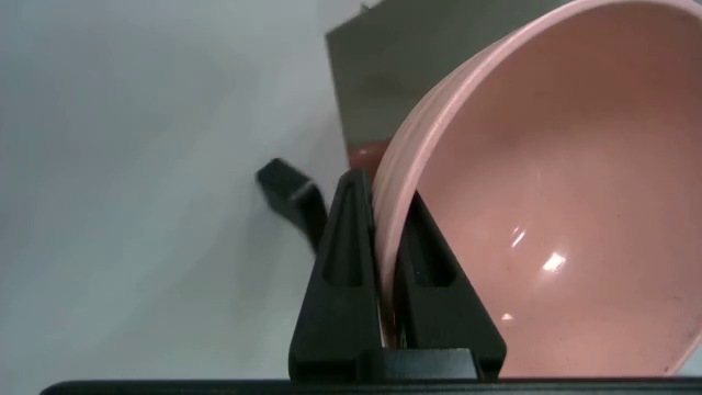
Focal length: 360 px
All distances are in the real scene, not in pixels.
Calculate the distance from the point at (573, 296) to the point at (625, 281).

2.5 centimeters

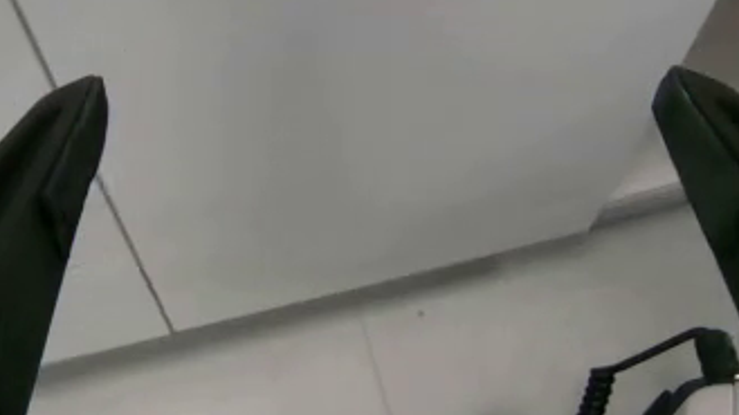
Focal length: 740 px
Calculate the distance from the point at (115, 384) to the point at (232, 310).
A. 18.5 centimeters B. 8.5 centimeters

A

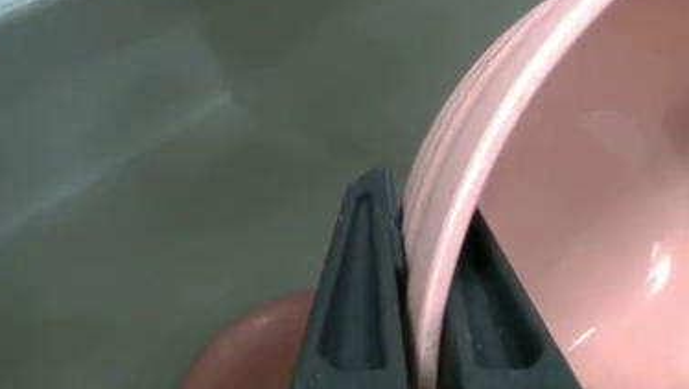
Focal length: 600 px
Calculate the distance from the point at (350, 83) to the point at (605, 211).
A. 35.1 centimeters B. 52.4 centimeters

A

